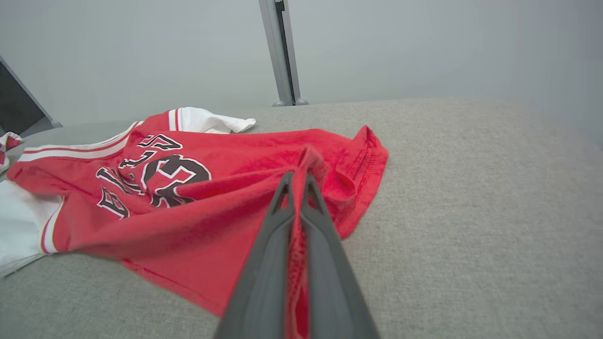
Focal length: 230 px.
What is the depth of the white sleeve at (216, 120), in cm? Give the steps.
True size: about 11.6 cm
Edges: (169, 117), (254, 124)
Size in the image = sqrt((254 - 169)^2 + (124 - 117)^2) = 85 px
Distance = focal length * true size / size in the image = 230 * 11.6 / 85 = 31.4 cm
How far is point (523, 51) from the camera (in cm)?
49.8
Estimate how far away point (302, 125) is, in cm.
32.1
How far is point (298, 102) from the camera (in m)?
0.681
